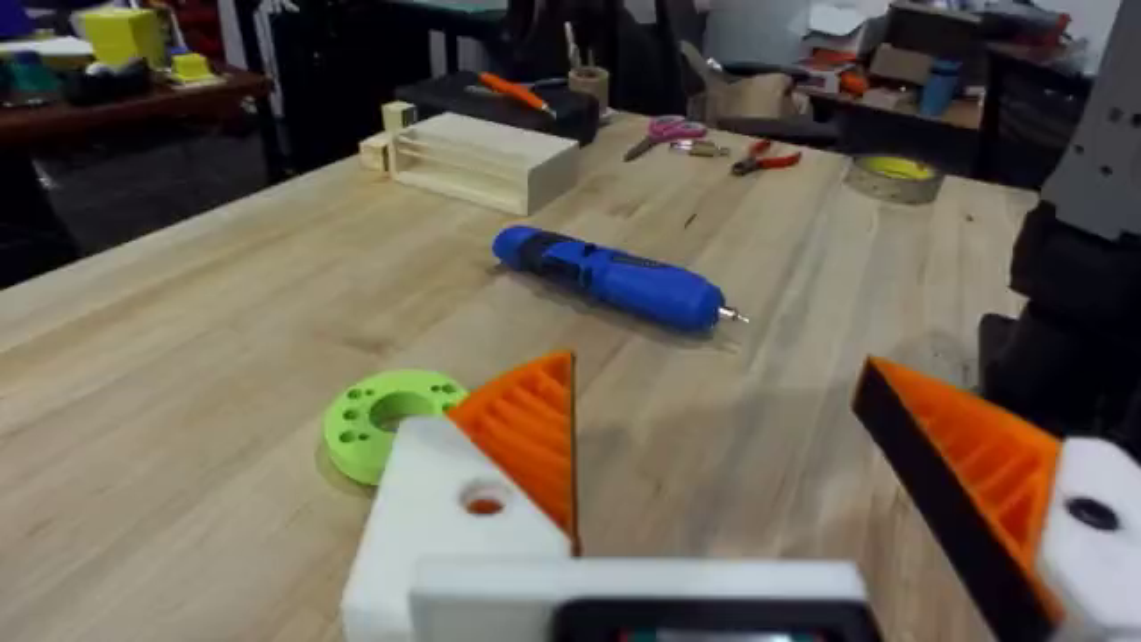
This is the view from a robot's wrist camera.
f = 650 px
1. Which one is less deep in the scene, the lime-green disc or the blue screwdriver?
the lime-green disc
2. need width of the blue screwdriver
40 millimetres
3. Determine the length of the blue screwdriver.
224 millimetres
